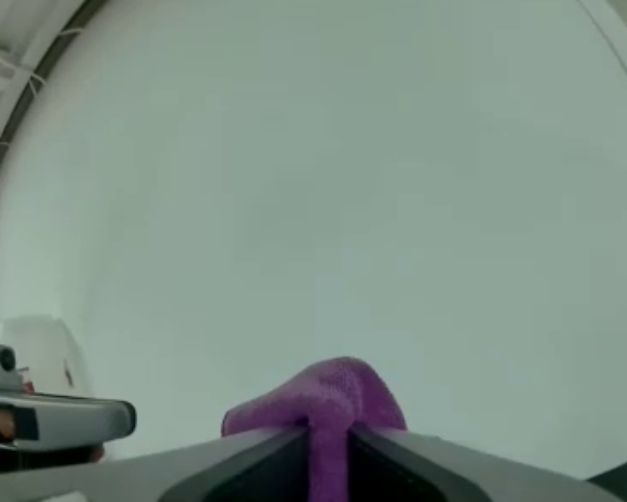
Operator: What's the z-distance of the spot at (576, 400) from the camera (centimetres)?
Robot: Estimated at 23.0 cm.
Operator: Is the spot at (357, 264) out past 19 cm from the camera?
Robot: Yep.
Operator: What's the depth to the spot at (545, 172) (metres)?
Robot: That's 0.286 m.
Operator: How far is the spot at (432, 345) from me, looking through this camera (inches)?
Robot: 12.8 in.
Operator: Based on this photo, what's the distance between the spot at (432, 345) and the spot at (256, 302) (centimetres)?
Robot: Just about 28.2 cm.
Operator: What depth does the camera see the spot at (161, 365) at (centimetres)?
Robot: The depth is 44.2 cm.
